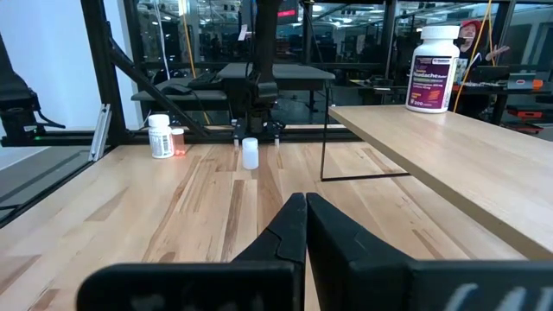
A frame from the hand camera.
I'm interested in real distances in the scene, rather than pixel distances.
| straight-line distance the spot at (247, 117) to the spot at (523, 124) | 340cm |
| which farther the spot at (327, 16) or the spot at (390, 231) | the spot at (327, 16) |
| distance from camera to the spot at (94, 97) | 286cm |
| less depth (the spot at (53, 90) vs the spot at (297, 206)) | the spot at (297, 206) |
| camera distance difference the spot at (523, 124) vs the spot at (247, 117) | 214cm |
